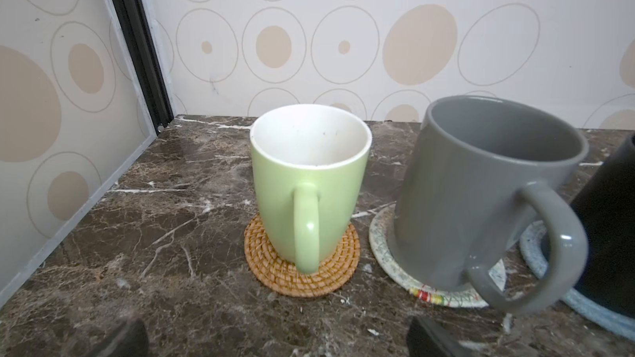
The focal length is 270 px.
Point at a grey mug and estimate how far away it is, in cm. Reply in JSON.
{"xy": [456, 172], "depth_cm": 15.2}
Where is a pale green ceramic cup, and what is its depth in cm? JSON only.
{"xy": [309, 141], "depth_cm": 22.6}
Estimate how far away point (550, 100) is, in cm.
42.5
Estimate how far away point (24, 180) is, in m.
0.283
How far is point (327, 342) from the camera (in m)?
0.184
